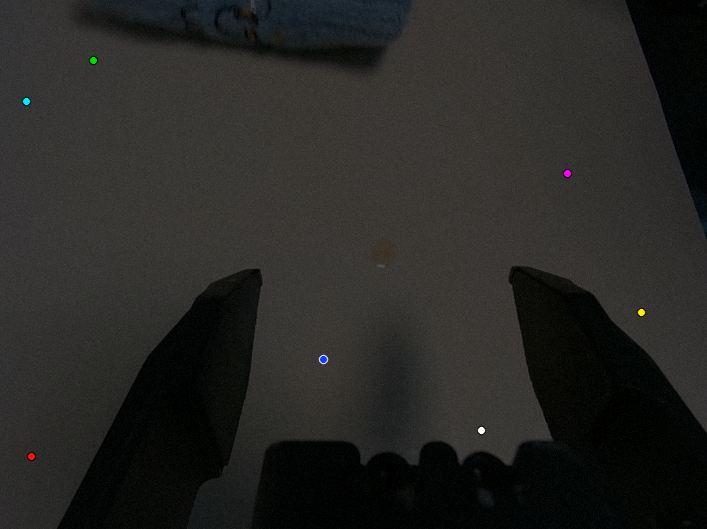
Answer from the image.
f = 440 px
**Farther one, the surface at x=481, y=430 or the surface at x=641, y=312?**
the surface at x=641, y=312

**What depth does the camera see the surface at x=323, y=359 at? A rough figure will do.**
about 0.17 meters

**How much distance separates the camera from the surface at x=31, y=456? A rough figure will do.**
about 0.14 meters

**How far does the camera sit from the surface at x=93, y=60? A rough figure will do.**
about 0.22 meters

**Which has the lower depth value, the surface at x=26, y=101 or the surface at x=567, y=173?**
the surface at x=26, y=101

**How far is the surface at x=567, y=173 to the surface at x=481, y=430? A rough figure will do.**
about 0.15 meters

